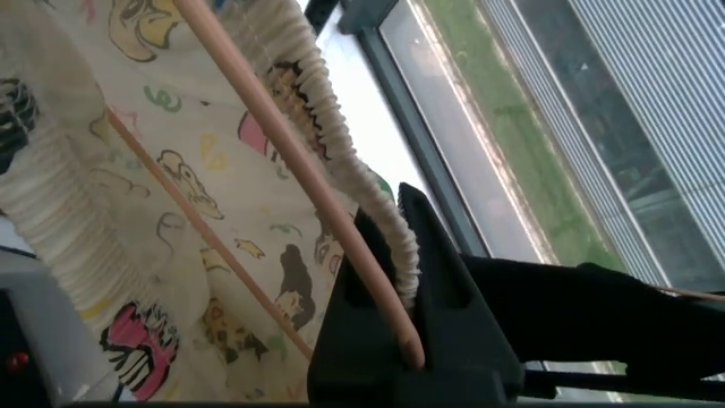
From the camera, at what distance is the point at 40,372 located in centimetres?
60.2

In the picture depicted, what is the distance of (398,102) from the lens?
127.6cm

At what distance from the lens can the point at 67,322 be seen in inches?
25.21

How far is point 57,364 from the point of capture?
0.614m

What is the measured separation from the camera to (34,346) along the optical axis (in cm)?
60.9

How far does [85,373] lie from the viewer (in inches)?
24.61

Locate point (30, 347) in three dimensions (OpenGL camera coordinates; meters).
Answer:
(-0.555, -0.243, -0.606)

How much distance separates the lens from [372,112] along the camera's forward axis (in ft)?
4.069

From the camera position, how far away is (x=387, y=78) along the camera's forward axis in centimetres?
129.1

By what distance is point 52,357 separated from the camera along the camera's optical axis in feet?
2.014
